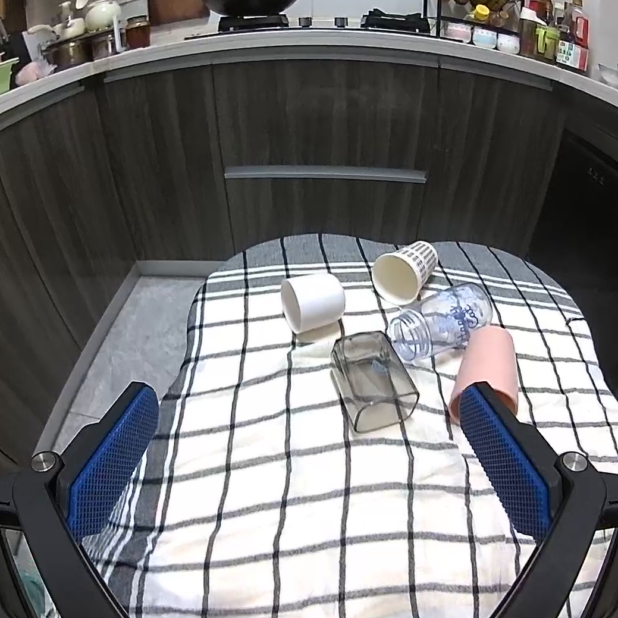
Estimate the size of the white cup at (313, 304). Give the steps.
Real size ≈ 6.6 cm
Endpoints: (306, 274), (320, 327)
Size in the image = √((320 − 306)² + (327 − 274)²) = 55 px
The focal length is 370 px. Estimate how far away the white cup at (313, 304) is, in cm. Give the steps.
Distance = focal length × real size / size in the image = 370 × 6.6 / 55 = 44.4 cm
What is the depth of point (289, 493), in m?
0.300
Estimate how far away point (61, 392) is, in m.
0.810
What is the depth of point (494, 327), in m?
0.386
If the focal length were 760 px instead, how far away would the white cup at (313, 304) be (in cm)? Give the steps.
Distance = focal length × real size / size in the image = 760 × 6.6 / 55 = 91.2 cm
